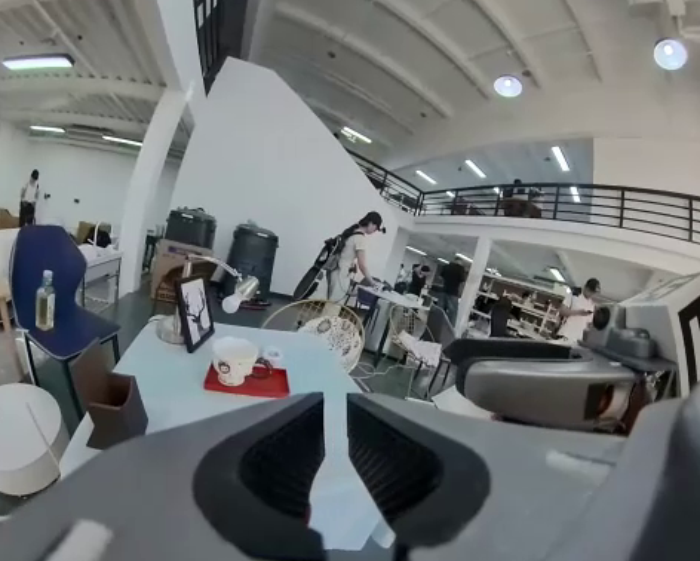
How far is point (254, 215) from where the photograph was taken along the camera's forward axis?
302.2 centimetres

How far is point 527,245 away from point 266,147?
4.796m

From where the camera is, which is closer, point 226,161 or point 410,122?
point 226,161

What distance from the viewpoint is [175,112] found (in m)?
1.740

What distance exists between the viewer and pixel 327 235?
361.3cm

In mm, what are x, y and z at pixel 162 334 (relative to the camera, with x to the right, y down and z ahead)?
(-530, 155, 505)

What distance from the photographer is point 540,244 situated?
129.59 inches

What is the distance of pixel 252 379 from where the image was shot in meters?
0.490

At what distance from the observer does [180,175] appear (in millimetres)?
2496

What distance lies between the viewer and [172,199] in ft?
8.230

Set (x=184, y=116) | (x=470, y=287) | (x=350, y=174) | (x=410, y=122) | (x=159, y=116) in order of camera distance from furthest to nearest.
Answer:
1. (x=410, y=122)
2. (x=470, y=287)
3. (x=350, y=174)
4. (x=184, y=116)
5. (x=159, y=116)

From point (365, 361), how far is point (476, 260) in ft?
10.885

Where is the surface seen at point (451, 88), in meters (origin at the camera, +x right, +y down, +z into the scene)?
(2.276, -4.171, 3.809)

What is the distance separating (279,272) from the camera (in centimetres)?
335.0

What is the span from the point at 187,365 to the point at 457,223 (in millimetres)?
5319

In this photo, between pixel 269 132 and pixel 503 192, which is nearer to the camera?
pixel 269 132

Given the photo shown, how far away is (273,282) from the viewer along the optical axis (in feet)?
10.913

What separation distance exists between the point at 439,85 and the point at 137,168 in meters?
5.682

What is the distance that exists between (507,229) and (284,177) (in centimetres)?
411.8

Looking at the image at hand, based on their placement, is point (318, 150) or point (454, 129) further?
point (454, 129)

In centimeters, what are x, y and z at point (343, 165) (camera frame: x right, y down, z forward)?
(-9.4, -193.3, 351.9)

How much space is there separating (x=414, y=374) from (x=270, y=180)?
3212mm

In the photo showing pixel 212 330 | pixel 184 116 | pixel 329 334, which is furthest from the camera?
pixel 184 116
